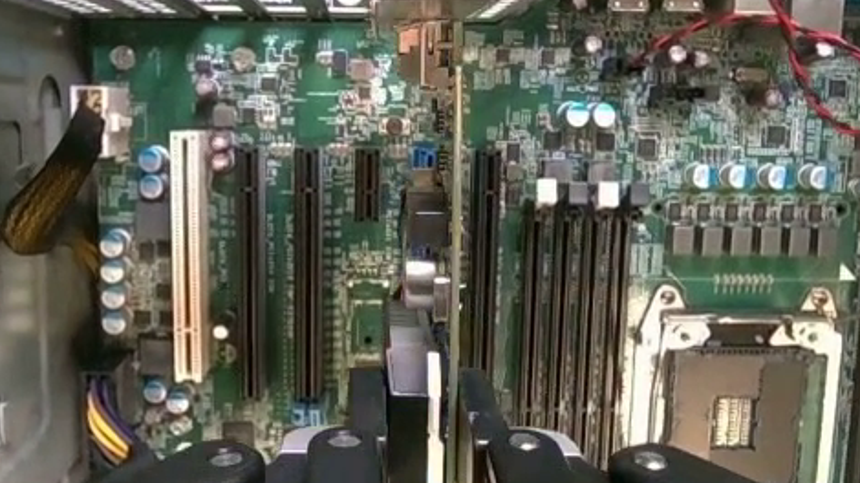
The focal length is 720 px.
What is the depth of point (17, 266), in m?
0.213
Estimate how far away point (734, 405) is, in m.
0.262
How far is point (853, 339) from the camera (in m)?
0.261
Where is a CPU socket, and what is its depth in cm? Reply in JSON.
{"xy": [740, 414], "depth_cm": 26.2}
